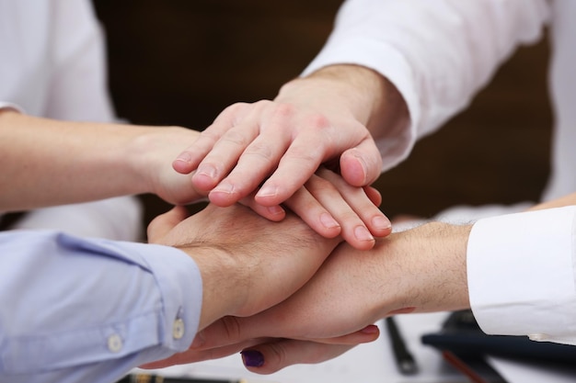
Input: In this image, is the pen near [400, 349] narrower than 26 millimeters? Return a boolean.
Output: True
